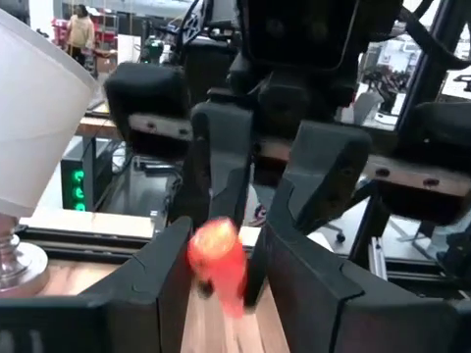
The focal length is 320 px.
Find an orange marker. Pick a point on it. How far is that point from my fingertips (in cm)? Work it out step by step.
Where the fingertips would meet: at (234, 234), depth ≈ 11.0 cm
Orange marker: at (217, 256), depth ≈ 8.1 cm
Ahead = object depth − fingertip depth = 8.1 − 11.0 = -2.9 cm
Right of the fingertips ≈ -0.7 cm
Down from the fingertips ≈ 0.1 cm
Distance = √(ahead² + right² + down²) = √((-2.9)² + (-0.7)² + 0.1²) = 3.0 cm
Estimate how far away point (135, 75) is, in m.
0.161
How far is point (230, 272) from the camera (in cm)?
8.6
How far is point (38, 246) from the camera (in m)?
0.609
